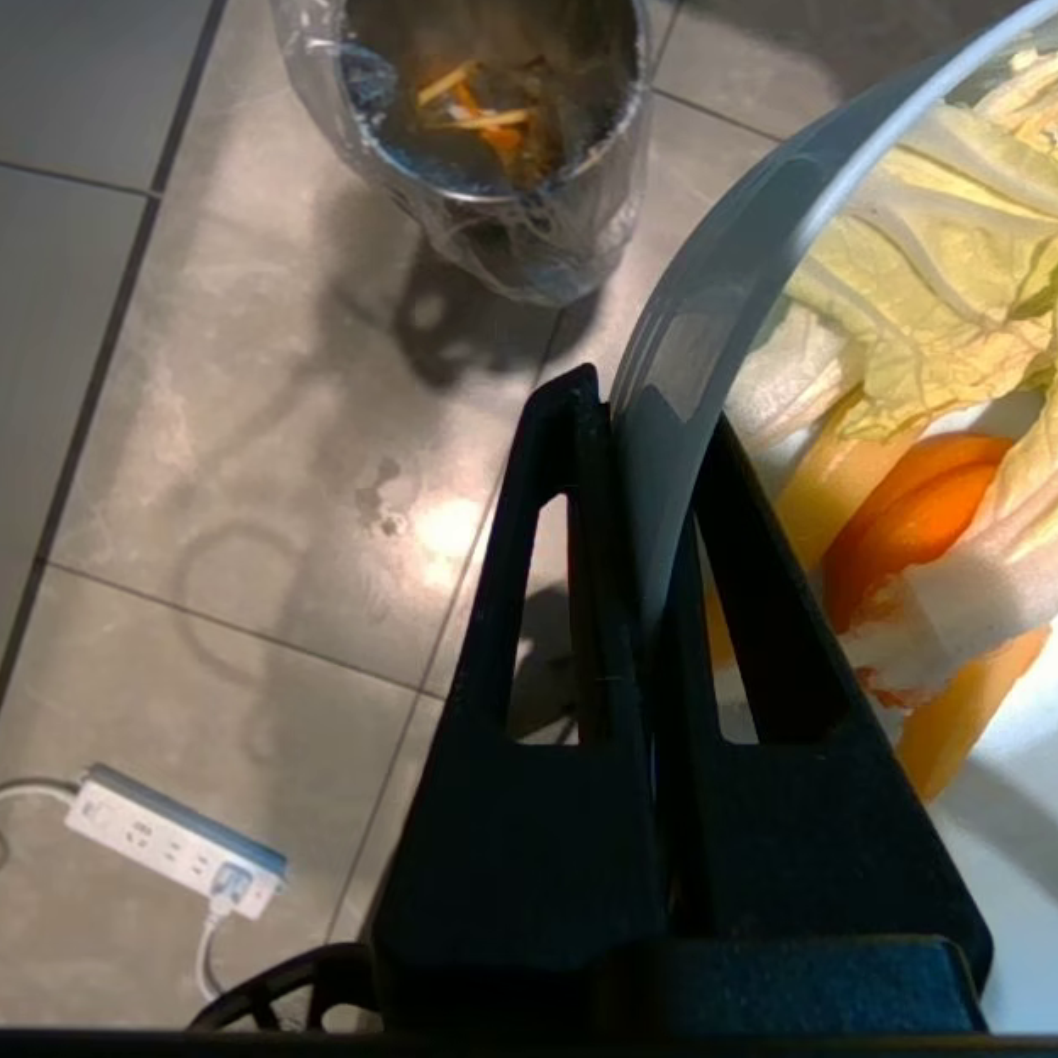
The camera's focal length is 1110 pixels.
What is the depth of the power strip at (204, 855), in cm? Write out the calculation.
Real size ≈ 21.2 cm
Edges: (79, 792), (277, 892)
Size in pixels = sqrt((277 - 79)^2 + (892 - 792)^2) = 222 px
Distance from the camera = focal length * real size / size in pixels = 1110 * 21.2 / 222 = 106.0 cm
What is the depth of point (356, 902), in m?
1.106
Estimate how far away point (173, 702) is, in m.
1.063
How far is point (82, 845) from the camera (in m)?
1.085
